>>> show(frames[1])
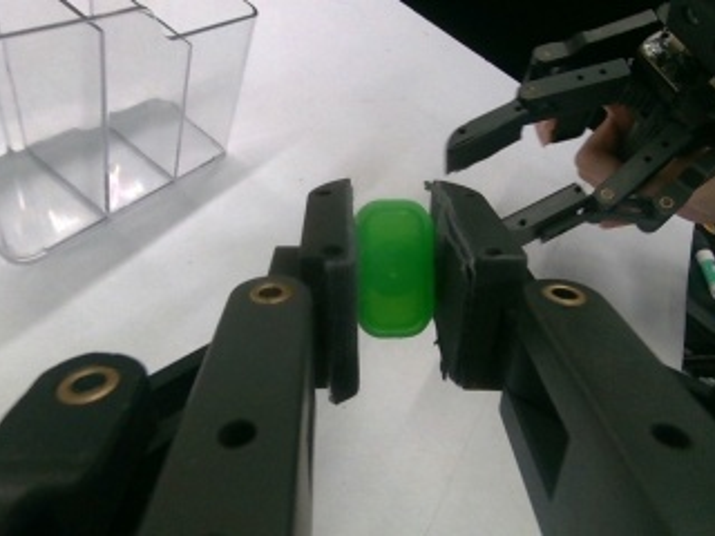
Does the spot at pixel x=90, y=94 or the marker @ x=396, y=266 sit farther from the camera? The spot at pixel x=90, y=94.
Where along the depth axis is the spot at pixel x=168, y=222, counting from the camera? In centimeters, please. ~24.1 centimetres.
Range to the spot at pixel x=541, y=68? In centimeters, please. ~22.9 centimetres.
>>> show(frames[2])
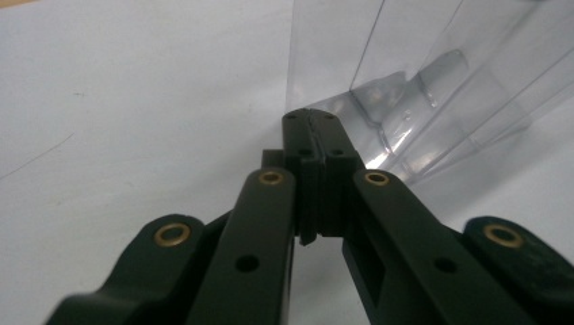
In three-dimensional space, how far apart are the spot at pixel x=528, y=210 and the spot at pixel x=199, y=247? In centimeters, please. ~15.2 centimetres.
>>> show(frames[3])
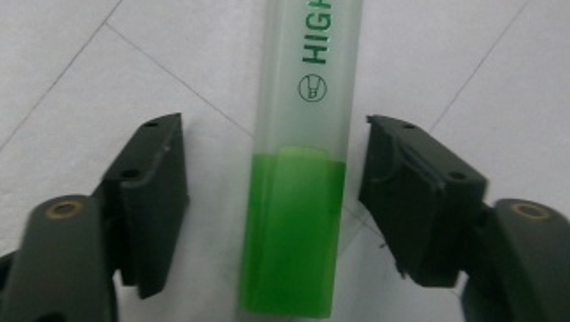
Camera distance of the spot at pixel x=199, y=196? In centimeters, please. ~10.5 centimetres.
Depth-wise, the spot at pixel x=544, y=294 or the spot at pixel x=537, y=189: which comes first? The spot at pixel x=544, y=294.
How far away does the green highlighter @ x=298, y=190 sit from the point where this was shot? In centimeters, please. ~9.6 centimetres.
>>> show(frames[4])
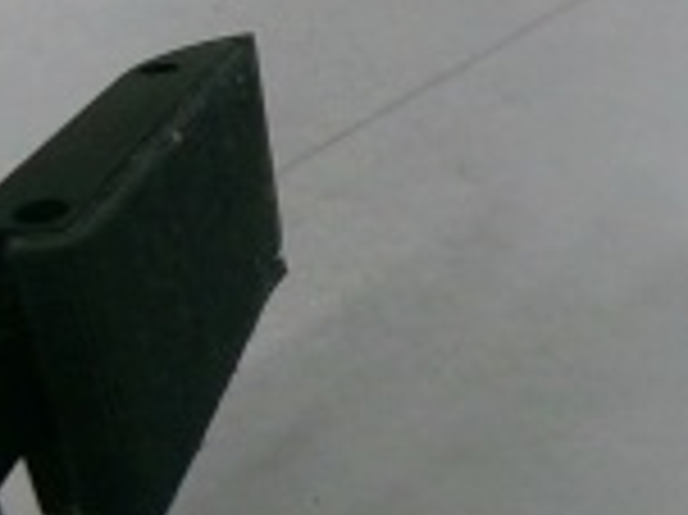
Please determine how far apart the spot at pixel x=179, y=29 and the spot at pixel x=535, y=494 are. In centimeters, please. ~8.4 centimetres.
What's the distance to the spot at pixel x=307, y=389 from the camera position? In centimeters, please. ~12.7 centimetres.
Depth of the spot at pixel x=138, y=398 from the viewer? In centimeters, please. ~8.5 centimetres.
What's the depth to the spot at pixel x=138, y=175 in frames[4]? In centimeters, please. ~8.4 centimetres.
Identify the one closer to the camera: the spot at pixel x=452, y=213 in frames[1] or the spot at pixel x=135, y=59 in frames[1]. The spot at pixel x=452, y=213 in frames[1].
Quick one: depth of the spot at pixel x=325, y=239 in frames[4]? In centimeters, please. ~13.4 centimetres.
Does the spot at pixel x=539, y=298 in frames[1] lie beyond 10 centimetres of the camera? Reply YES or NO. NO.
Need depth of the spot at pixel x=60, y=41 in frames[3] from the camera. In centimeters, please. ~10.5 centimetres.
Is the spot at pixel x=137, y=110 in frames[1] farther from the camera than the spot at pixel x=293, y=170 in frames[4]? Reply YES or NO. YES.
